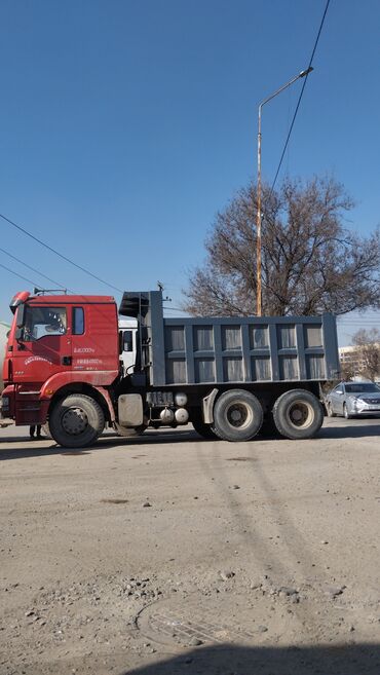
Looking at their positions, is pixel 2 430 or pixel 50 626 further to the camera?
pixel 2 430

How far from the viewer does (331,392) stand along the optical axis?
82.1 ft

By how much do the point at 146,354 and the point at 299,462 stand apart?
501 cm

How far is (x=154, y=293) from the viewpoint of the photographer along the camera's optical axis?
1337 centimetres

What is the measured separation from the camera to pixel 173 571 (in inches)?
183

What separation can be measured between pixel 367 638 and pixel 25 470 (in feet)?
24.4

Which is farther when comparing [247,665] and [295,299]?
[295,299]

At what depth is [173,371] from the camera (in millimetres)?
13352

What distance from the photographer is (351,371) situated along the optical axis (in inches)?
3142

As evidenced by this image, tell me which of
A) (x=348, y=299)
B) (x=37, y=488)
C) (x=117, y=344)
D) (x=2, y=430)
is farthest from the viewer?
(x=348, y=299)

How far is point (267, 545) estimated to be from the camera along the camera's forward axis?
5316 millimetres

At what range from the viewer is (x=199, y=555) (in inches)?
199

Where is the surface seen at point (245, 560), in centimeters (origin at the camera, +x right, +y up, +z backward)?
(48, -190, -489)

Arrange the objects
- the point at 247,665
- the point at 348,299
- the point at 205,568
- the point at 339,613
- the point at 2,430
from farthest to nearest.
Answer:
the point at 348,299 → the point at 2,430 → the point at 205,568 → the point at 339,613 → the point at 247,665

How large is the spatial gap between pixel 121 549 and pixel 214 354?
8480 millimetres

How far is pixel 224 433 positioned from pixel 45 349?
4517 millimetres

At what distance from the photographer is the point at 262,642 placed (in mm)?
3439

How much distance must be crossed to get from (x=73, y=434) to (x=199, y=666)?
33.0 ft

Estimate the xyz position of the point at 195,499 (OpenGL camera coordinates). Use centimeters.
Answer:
(7, -204, -723)

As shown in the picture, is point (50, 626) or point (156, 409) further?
point (156, 409)

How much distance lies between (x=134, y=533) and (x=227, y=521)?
3.44 feet

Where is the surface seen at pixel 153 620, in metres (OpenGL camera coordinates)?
(-0.24, -1.85, -3.76)

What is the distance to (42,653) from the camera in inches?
131
